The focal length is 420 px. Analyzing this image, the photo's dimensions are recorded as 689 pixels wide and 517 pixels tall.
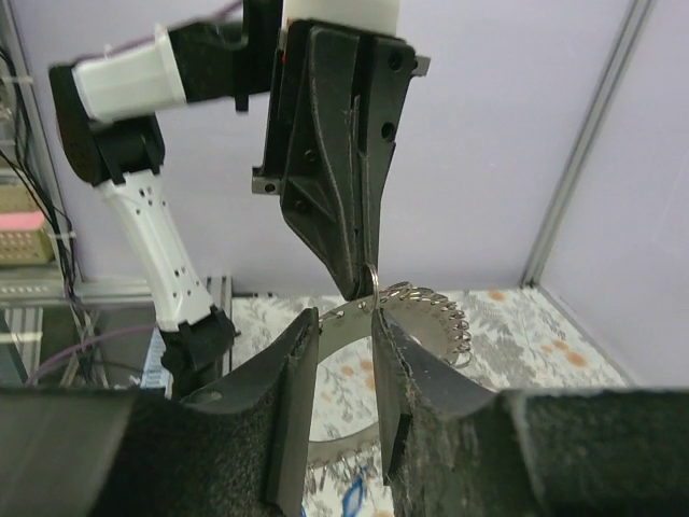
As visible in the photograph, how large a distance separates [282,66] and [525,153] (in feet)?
2.60

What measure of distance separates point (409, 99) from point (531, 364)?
536mm

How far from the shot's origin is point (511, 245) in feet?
3.31

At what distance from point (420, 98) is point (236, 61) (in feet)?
1.78

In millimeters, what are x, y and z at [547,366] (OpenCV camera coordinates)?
(368, 191, 774)

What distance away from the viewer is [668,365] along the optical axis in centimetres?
72.4

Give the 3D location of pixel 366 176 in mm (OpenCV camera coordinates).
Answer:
(9, -42, 202)

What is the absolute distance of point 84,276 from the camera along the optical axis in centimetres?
81.9

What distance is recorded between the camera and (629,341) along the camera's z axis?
31.47 inches

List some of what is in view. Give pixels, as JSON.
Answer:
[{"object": "band", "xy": [420, 307]}]

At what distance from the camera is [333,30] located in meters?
0.19

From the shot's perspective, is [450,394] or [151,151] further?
[151,151]

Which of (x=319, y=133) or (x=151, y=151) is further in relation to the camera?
(x=151, y=151)

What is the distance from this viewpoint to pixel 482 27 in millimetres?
724

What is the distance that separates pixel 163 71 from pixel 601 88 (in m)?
0.83

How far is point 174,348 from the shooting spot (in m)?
0.54

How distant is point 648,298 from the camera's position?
75.8cm

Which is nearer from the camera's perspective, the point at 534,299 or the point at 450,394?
the point at 450,394
